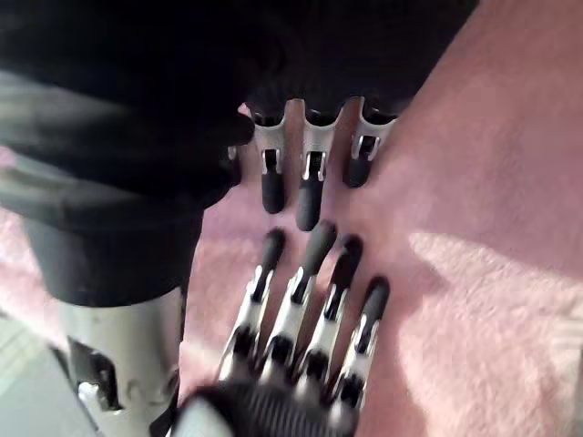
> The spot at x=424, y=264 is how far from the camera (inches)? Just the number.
6.4
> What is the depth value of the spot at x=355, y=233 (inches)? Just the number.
6.7
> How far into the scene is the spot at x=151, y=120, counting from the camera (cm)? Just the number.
4.2
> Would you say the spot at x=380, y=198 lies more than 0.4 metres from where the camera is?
Nope.
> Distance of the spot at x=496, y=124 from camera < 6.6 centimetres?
Nope.
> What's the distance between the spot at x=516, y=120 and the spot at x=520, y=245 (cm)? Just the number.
6.5
